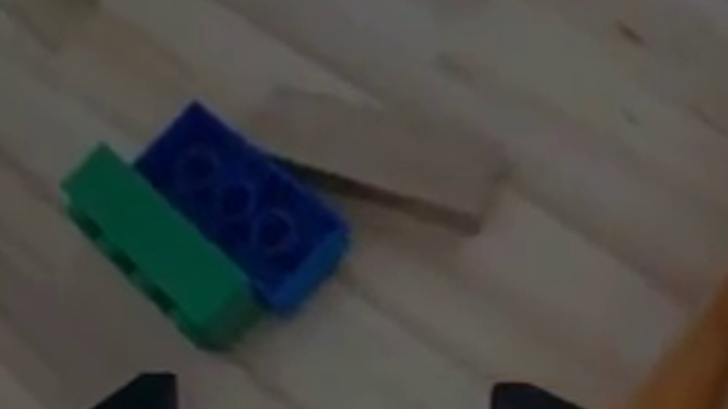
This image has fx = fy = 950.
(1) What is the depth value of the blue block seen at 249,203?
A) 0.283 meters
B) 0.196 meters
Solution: A
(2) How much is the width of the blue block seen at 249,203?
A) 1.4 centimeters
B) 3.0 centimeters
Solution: B
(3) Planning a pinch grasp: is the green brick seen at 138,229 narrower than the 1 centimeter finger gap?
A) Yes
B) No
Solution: B
